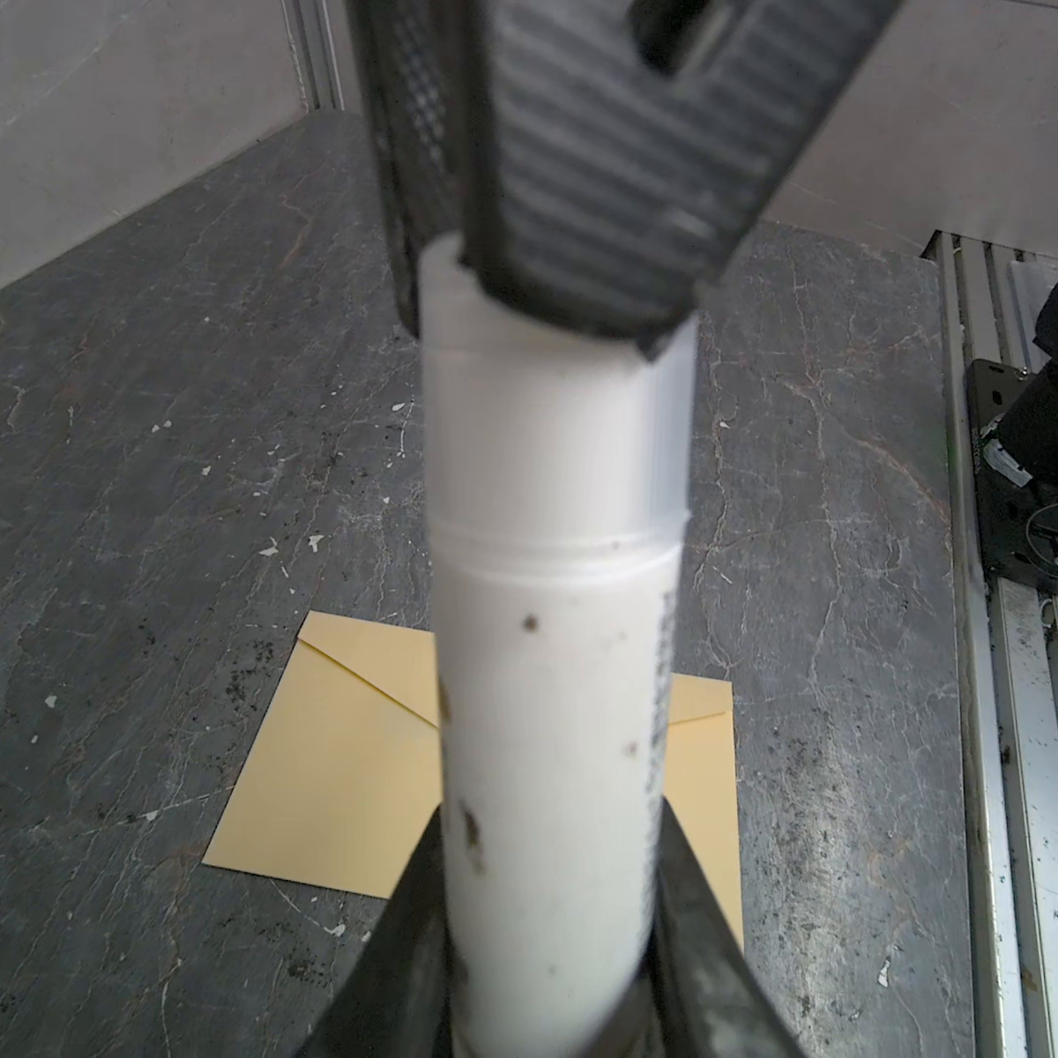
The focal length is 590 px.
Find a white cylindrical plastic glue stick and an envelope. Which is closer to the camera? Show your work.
White cylindrical plastic glue stick: at (556, 424), depth ≈ 4.5 cm
Envelope: at (339, 784), depth ≈ 26.0 cm
Depths: 4.5 < 26.0
Answer: white cylindrical plastic glue stick
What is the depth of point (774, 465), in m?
0.396
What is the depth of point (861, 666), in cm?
31.2
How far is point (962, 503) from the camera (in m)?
0.385
